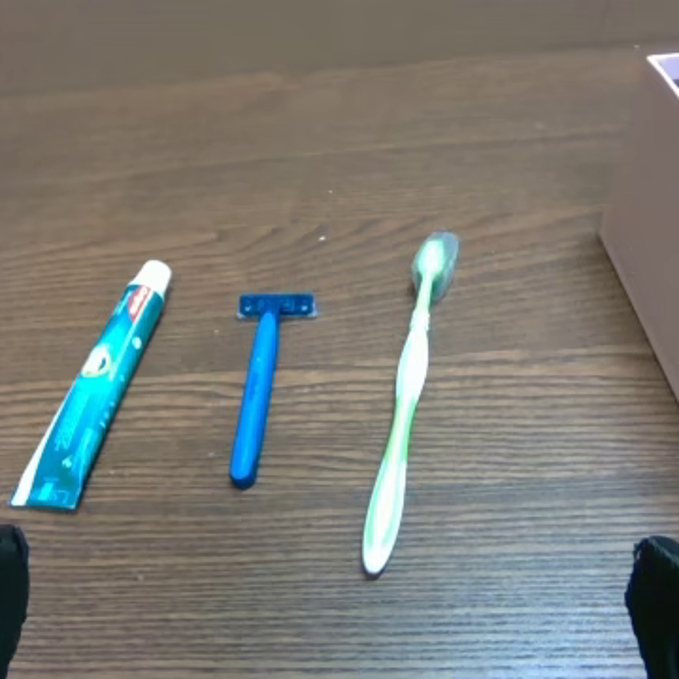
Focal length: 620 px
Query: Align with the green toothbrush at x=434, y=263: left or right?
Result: right
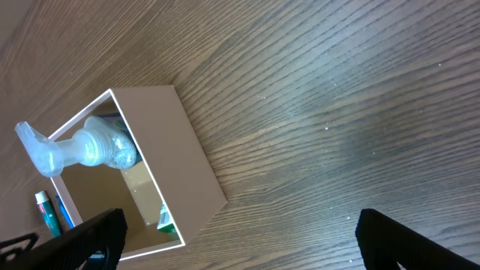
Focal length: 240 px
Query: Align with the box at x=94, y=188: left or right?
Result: left
